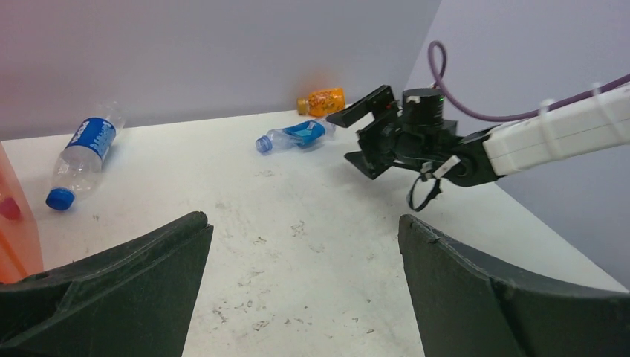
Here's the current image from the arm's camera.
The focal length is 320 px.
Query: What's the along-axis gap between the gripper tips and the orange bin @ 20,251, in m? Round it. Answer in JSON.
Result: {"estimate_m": 0.06}
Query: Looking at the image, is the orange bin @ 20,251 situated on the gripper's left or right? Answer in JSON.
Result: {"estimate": "left"}
